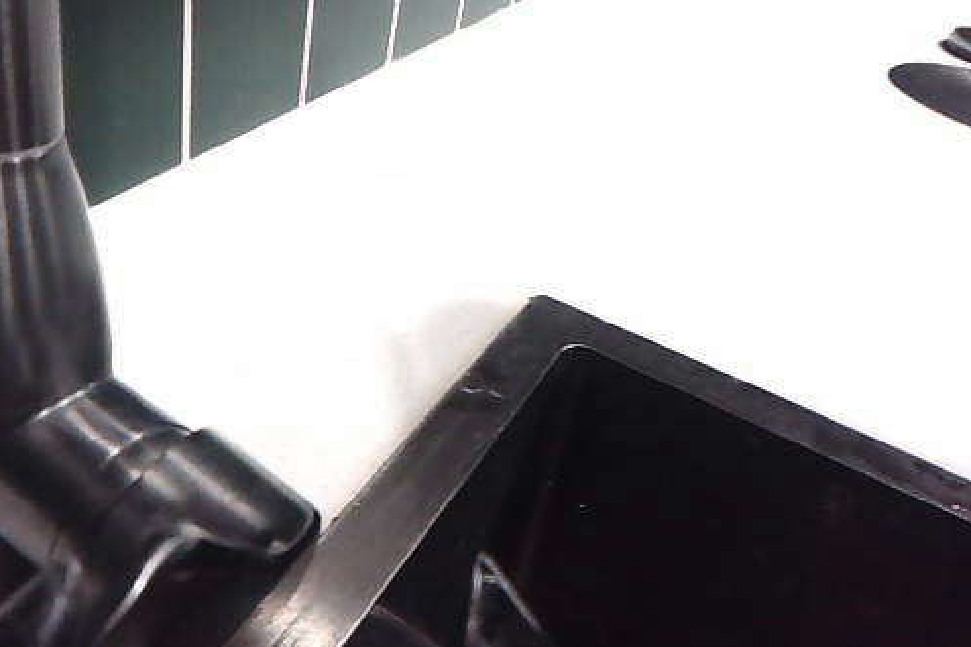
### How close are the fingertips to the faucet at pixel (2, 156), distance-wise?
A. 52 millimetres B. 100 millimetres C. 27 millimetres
B

